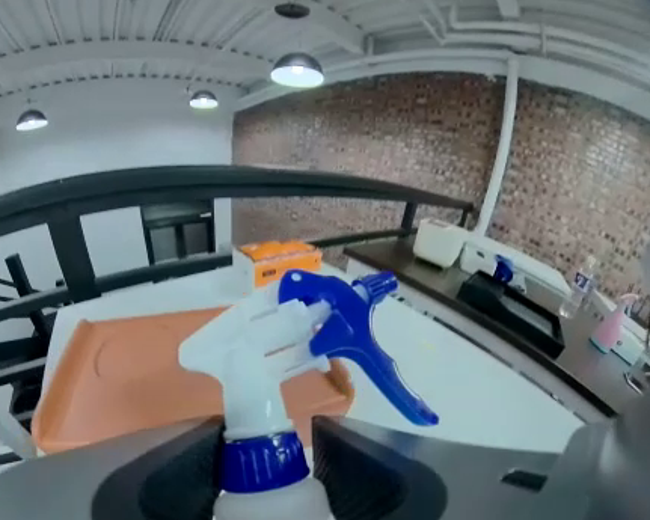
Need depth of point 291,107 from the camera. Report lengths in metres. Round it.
4.5 m

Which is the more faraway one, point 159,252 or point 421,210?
Point 159,252

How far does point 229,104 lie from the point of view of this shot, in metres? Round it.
5.6 m

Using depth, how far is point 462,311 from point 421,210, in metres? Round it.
3.0 m

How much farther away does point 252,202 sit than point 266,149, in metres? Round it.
0.9 m

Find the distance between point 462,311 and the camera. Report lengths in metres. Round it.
0.6 m

